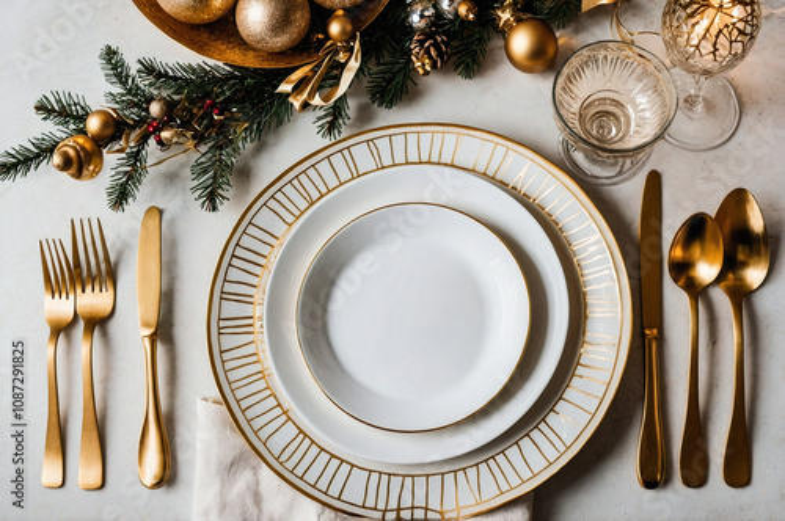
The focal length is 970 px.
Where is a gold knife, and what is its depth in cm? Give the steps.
Location: (650, 336)
Edge pixels: (650, 487), (653, 170)
Size in pixels = √((653 − 650)² + (487 − 170)²) = 317 px
Real size ≈ 25.1 cm
Depth = focal length × real size ÷ size in pixels = 970 × 25.1 ÷ 317 = 76.8 cm
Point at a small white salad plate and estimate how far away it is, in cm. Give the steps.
Location: (413, 317)
Edge pixels: (311, 369), (518, 264)
Size in pixels = √((518 − 311)² + (369 − 264)²) = 232 px
Real size ≈ 18.3 cm
Depth = focal length × real size ÷ size in pixels = 970 × 18.3 ÷ 232 = 76.5 cm
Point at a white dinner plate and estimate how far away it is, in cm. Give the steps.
Location: (399, 193)
Edge pixels: (270, 363), (559, 259)
Size in pixels = √((559 − 270)² + (363 − 259)²) = 307 px
Real size ≈ 23.8 cm
Depth = focal length × real size ÷ size in pixels = 970 × 23.8 ÷ 307 = 75.2 cm
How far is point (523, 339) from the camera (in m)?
0.731
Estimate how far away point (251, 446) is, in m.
0.756
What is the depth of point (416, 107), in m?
0.811
